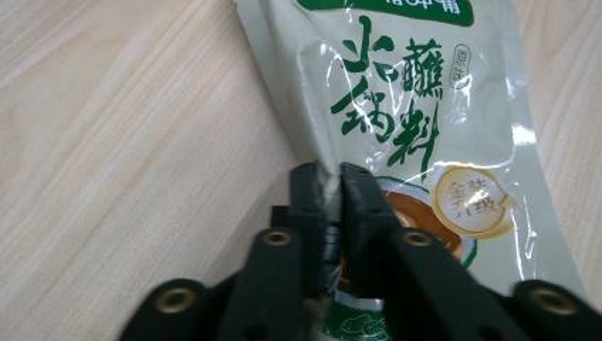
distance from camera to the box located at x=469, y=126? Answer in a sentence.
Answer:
I can't spot any box.
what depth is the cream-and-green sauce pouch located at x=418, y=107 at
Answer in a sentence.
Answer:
It's about 104 mm away.
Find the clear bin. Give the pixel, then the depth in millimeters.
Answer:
This image doesn't seem to have a clear bin in it.
